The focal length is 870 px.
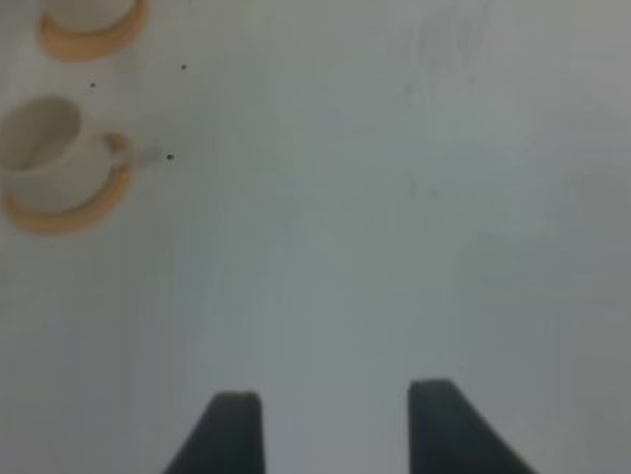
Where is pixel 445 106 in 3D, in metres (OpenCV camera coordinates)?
(0.073, -0.073, 0.489)

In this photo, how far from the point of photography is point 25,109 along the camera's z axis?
1.558 ft

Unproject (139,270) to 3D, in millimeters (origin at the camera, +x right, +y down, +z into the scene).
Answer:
(-92, 18, 451)

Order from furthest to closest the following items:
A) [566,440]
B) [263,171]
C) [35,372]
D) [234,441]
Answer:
[263,171], [35,372], [566,440], [234,441]

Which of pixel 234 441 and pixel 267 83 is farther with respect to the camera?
pixel 267 83

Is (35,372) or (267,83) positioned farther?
(267,83)

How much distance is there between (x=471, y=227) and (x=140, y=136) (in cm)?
20.1

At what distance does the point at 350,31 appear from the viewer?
0.54m

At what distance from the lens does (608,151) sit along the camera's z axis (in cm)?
45.0

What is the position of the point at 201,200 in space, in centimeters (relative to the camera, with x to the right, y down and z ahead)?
(-6.3, -2.0, 47.4)

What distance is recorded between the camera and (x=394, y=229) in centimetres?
44.2

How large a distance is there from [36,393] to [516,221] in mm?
247

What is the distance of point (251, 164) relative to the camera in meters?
0.48

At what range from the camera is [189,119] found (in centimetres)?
51.2

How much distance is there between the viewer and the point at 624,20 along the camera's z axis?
0.51 metres

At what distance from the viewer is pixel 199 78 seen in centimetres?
53.0

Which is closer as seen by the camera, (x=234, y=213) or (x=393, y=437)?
(x=393, y=437)

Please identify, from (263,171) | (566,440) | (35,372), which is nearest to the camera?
(566,440)

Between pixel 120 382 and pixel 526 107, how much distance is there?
0.26 m

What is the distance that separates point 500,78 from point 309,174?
0.12 meters

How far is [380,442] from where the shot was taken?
37.7 cm

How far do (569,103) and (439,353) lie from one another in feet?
0.55

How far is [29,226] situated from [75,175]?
44 millimetres
